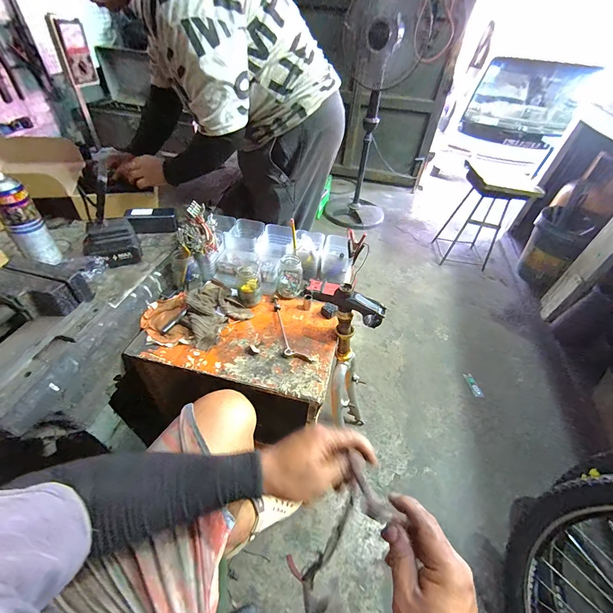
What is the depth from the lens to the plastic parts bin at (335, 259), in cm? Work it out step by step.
Edge pixels: (339, 235), (333, 283)
Actual size parallel to the image plane ≈ 13.5 cm
Size in the image = sqrt((339 - 333)^2 + (283 - 235)^2) = 48 px
Focal length ≈ 310 px
Distance from the camera = focal length * actual size / size in the image = 310 * 13.5 / 48 = 87.2 cm
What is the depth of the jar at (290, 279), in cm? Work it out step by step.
Edge pixels: (293, 253), (288, 299)
Actual size parallel to the image plane ≈ 12.1 cm
Size in the image = sqrt((293 - 288)^2 + (299 - 253)^2) = 46 px
Distance from the camera = focal length * actual size / size in the image = 310 * 12.1 / 46 = 81.5 cm
